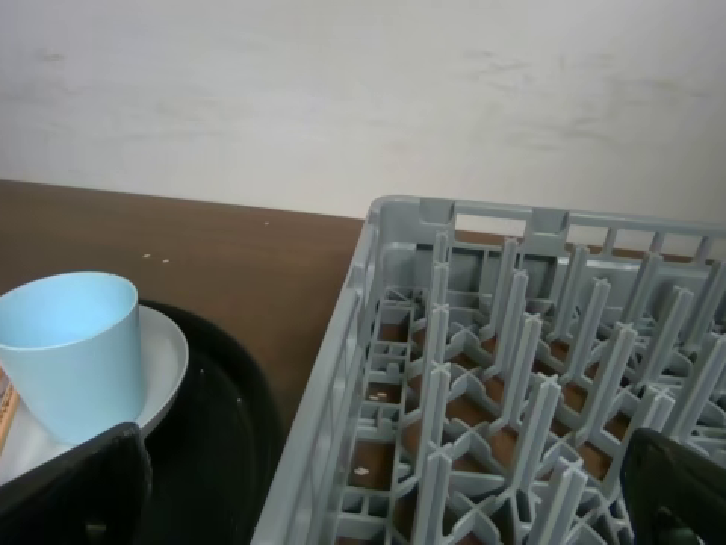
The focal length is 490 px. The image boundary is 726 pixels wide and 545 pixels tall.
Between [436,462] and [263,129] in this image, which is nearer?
[436,462]

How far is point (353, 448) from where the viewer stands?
0.296 m

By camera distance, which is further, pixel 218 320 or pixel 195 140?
pixel 195 140

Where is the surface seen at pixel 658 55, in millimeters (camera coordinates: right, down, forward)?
(307, -225, 494)

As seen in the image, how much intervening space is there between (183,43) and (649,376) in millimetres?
594

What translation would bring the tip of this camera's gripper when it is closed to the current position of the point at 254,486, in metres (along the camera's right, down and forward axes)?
(-0.064, 0.088, 0.187)

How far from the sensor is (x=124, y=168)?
2.227 ft

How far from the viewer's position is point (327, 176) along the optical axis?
628 mm

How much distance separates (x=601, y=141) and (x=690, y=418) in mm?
351

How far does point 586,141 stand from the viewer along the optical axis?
54.8 cm

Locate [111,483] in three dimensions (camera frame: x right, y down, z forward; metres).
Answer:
(-0.042, 0.035, 0.083)

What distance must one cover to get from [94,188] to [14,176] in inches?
4.98

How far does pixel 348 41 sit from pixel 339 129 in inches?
3.88

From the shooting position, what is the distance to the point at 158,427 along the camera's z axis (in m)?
0.321

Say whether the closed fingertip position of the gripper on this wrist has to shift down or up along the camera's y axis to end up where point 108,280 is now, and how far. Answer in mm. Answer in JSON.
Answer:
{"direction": "up", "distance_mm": 29}

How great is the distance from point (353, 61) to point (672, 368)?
0.443m

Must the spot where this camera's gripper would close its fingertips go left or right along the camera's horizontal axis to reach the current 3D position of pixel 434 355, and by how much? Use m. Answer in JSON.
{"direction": "right", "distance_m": 0.047}

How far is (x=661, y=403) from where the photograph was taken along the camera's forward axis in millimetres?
299

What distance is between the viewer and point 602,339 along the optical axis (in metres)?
0.401

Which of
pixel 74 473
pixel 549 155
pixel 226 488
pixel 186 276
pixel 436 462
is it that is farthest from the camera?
pixel 549 155

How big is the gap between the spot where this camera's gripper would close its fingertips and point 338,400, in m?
0.158

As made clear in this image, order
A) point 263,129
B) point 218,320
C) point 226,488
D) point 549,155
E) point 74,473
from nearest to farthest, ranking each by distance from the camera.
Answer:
point 74,473
point 226,488
point 218,320
point 549,155
point 263,129

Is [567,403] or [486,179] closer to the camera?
[567,403]

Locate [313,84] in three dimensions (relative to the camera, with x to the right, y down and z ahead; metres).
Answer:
(-0.057, -0.221, 0.576)

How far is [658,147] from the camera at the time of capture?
0.537 meters

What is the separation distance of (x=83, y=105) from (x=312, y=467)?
63.4cm

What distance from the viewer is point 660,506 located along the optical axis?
0.265ft
